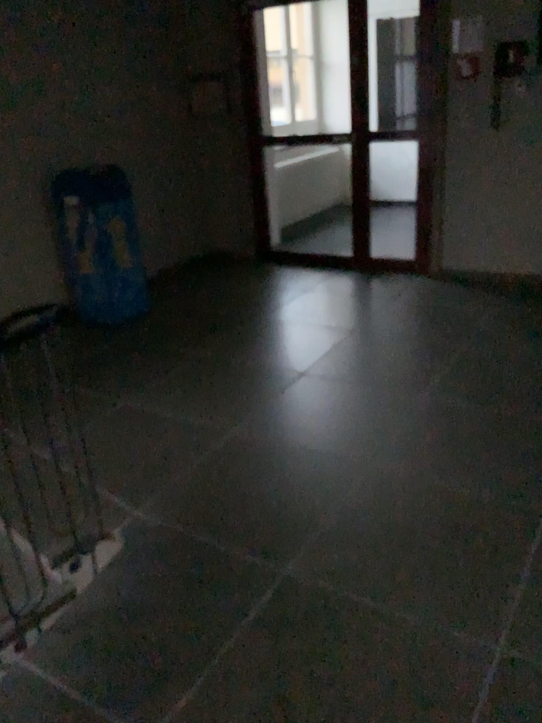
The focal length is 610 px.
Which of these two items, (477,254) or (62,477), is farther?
(477,254)

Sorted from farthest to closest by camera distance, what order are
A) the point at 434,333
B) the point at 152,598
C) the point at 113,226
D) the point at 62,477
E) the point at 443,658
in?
the point at 113,226 → the point at 434,333 → the point at 62,477 → the point at 152,598 → the point at 443,658

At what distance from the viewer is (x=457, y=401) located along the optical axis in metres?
2.98

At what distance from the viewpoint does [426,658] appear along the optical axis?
168cm

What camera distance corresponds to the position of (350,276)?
16.3 feet

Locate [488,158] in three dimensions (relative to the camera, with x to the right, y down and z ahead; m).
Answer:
(1.56, -1.39, 4.36)

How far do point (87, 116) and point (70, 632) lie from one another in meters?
3.81

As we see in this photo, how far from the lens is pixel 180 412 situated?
10.3ft

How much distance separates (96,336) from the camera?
423 cm

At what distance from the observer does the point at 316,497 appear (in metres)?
2.40

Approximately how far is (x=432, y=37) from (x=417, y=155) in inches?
31.8

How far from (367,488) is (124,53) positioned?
4.07 metres

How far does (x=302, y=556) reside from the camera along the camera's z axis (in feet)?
6.89

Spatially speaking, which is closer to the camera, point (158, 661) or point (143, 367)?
point (158, 661)

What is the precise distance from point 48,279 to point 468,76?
3.30 m

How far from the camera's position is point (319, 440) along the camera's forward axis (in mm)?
2771

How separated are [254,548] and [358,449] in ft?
2.41

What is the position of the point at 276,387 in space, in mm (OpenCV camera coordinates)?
(37, 179, 3297)

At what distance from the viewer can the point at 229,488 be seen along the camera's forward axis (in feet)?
8.20

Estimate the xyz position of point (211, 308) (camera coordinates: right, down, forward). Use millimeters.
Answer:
(-431, -339, 4543)

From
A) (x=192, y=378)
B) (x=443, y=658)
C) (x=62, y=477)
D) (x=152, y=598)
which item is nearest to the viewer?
(x=443, y=658)

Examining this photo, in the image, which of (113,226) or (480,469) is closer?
(480,469)

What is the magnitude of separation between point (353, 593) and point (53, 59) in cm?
402
